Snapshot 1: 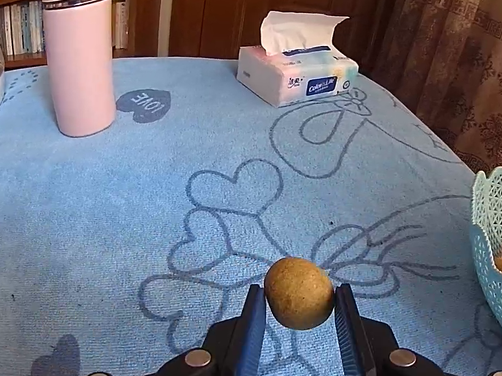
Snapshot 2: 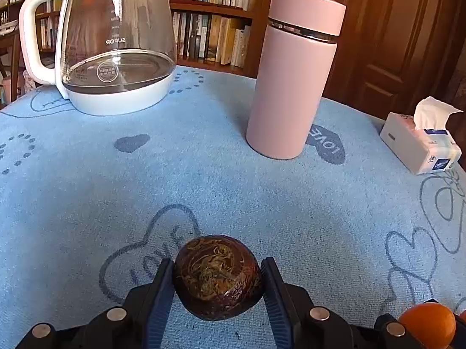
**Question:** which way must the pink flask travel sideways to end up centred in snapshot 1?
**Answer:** right

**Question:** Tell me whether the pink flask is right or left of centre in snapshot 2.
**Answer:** right

